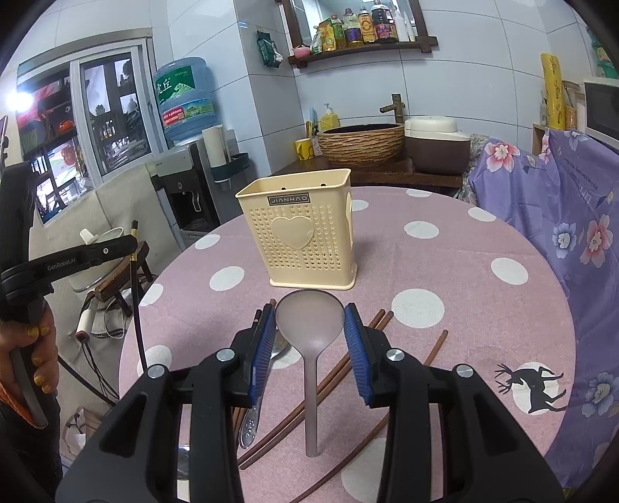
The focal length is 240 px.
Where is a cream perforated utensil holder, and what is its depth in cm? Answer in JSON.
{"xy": [300, 215], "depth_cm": 28.4}
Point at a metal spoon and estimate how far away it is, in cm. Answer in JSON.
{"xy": [248, 430], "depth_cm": 18.1}
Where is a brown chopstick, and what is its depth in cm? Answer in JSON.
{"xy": [381, 425], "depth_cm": 16.6}
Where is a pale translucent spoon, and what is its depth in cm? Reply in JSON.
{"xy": [308, 317], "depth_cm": 11.9}
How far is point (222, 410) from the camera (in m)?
0.051
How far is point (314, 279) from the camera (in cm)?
34.2
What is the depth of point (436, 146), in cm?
60.5
